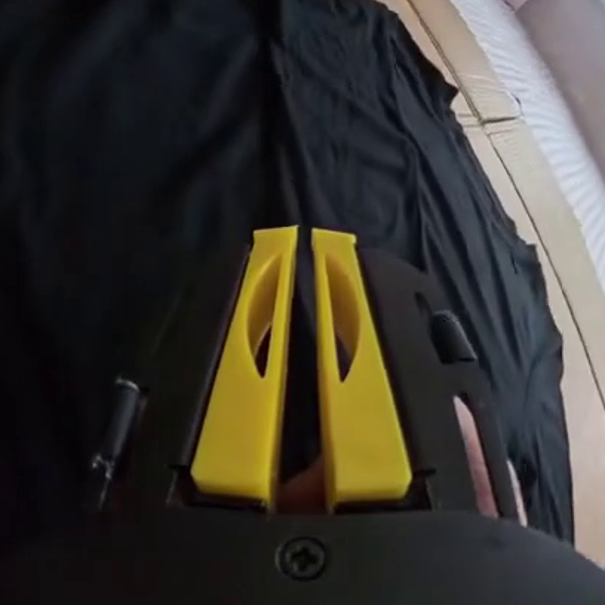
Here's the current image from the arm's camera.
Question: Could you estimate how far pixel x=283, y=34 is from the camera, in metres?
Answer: About 0.298 m.

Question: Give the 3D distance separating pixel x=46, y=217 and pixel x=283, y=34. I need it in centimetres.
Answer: approx 24.8 cm

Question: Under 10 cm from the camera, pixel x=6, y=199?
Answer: nope

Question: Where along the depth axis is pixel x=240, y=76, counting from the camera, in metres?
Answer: Roughly 0.263 m.

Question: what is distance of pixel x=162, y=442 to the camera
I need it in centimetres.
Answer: It's about 6.7 cm away.

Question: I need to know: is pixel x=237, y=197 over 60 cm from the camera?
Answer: nope

